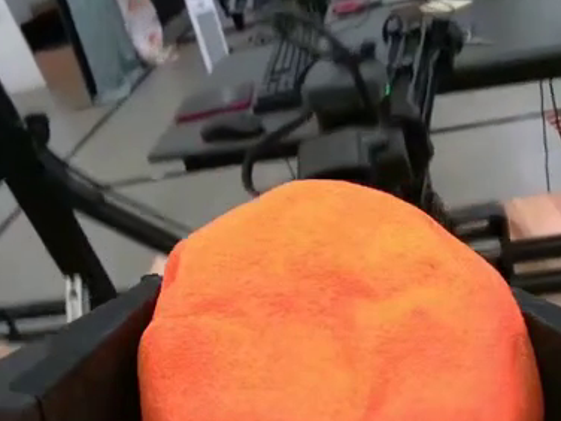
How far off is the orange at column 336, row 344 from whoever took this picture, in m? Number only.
0.075
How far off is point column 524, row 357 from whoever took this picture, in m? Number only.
0.079
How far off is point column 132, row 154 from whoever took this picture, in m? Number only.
3.191
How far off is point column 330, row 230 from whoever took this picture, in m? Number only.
0.084
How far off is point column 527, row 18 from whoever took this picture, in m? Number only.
0.814
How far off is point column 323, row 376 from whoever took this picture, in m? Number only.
0.073
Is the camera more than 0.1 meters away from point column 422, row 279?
no
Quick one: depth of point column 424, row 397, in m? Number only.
0.072
